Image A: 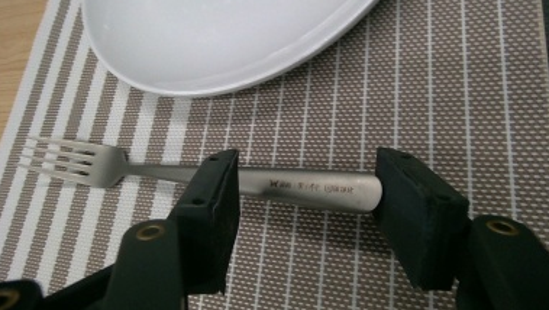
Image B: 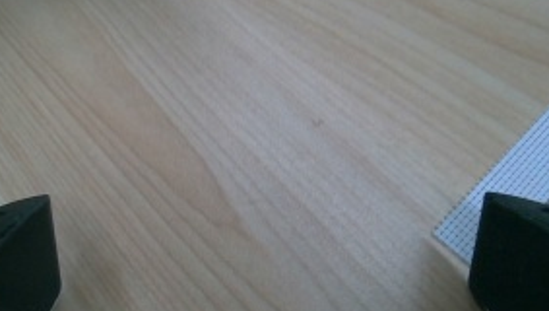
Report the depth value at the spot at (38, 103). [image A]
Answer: 214 mm
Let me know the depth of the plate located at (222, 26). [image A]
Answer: 171 mm
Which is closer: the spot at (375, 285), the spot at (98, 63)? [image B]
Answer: The spot at (375, 285)
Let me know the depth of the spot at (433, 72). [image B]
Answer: 133 mm
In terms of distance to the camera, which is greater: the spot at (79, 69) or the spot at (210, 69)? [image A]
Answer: The spot at (79, 69)
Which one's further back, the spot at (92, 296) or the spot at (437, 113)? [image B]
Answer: The spot at (437, 113)
